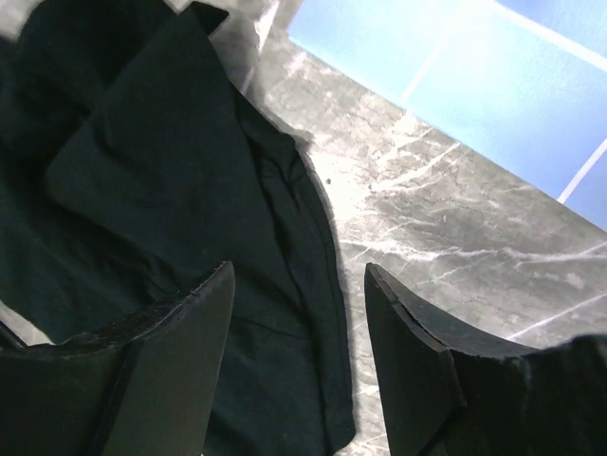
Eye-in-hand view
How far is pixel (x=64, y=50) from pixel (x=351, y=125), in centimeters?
18.3
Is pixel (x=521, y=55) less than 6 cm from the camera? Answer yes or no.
No
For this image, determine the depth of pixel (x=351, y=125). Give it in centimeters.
19.7
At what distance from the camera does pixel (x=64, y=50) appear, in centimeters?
22.6
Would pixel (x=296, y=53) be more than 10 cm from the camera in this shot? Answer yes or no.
Yes
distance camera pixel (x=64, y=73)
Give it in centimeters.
23.3
